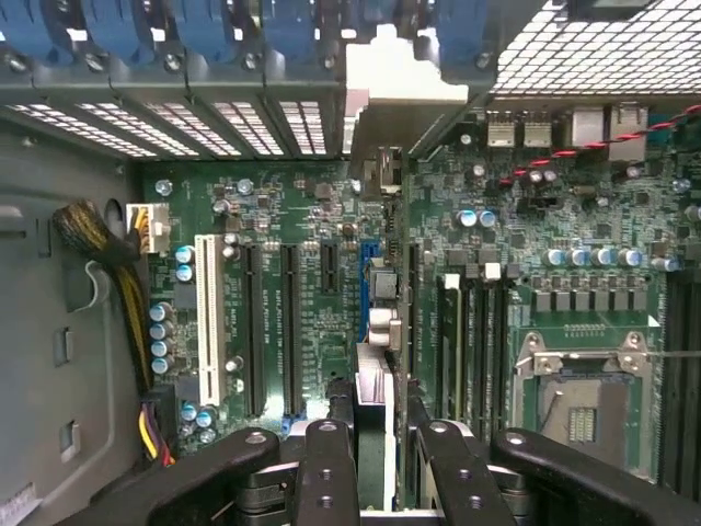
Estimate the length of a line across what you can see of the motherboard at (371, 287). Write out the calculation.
True span: about 27.4 cm
Edges: (149, 275), (665, 304)
Span in pixels = sqrt((665 - 149)^2 + (304 - 275)^2) = 517 px
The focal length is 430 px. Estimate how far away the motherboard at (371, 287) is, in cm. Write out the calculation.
Depth = focal length * true span / span in pixels = 430 * 27.4 / 517 = 22.8 cm
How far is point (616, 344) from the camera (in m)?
0.231
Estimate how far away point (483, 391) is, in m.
0.228
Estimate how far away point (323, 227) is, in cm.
22.3
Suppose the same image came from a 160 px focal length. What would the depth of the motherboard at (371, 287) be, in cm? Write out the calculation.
Depth = focal length * true span / span in pixels = 160 * 27.4 / 517 = 8.5 cm
